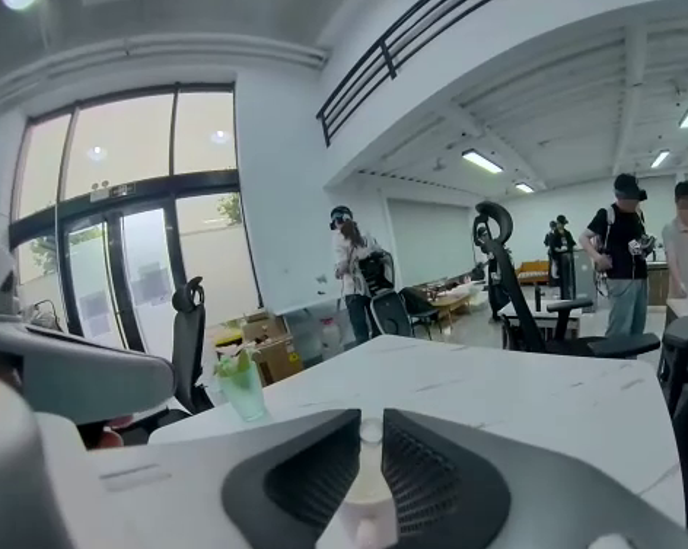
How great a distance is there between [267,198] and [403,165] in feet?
7.118

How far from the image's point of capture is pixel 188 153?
2.656m

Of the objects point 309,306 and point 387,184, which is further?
point 387,184

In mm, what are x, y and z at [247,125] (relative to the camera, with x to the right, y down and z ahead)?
(-1396, -2117, 2799)

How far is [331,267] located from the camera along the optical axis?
3.230m

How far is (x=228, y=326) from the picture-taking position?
272.1cm

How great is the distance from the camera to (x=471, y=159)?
258.3cm

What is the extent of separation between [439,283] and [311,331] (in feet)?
9.479

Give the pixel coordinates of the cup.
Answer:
(363, 535)

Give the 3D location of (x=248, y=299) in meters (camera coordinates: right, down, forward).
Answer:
(-1.301, 0.315, 2.904)

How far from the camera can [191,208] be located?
267.7 centimetres

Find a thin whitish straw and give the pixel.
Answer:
(369, 446)

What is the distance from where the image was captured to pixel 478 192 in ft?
16.585

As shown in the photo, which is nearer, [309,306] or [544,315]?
[544,315]

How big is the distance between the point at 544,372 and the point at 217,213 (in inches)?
135.72

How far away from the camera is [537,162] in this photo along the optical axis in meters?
3.111

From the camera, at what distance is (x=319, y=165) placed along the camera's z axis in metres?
3.294

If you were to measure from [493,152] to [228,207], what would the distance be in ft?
13.266

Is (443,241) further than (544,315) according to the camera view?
Yes
